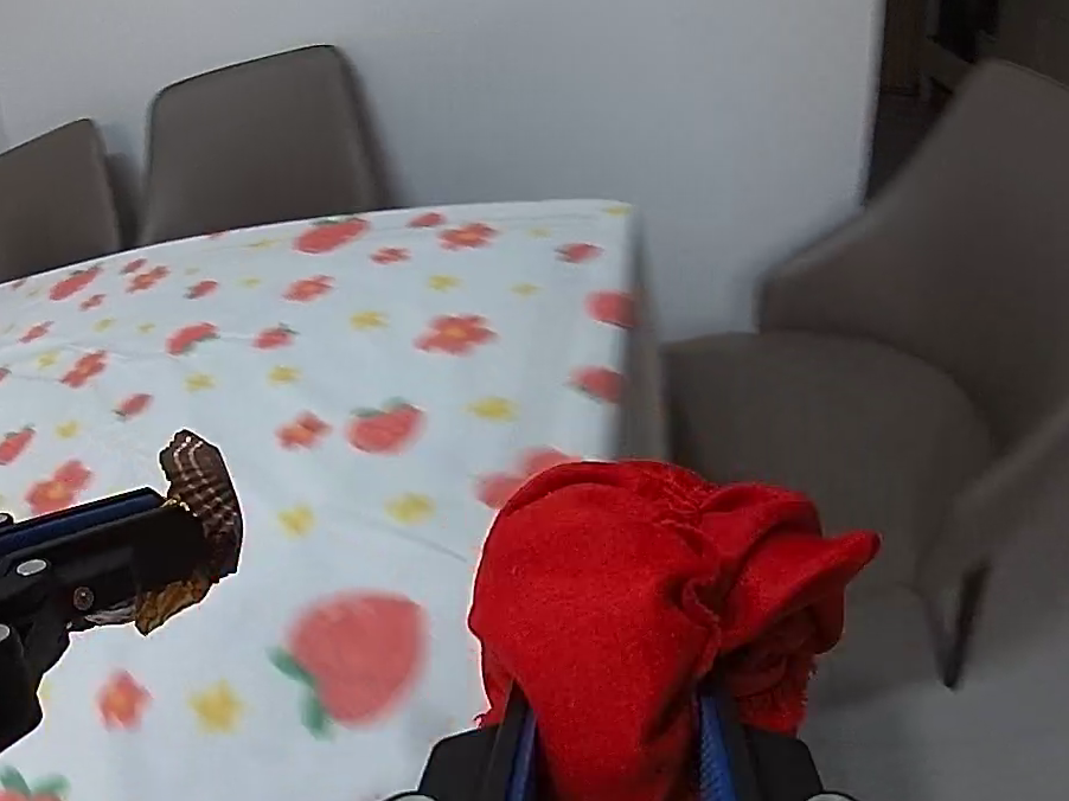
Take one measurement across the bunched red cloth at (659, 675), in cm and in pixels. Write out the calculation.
True size ~ 6.1 cm
Endpoints: (473, 595), (794, 733)
Apparent size = sqrt((794 - 473)**2 + (733 - 595)**2) = 349 px
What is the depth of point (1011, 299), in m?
0.787
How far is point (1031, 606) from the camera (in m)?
1.202
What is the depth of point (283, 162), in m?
1.039
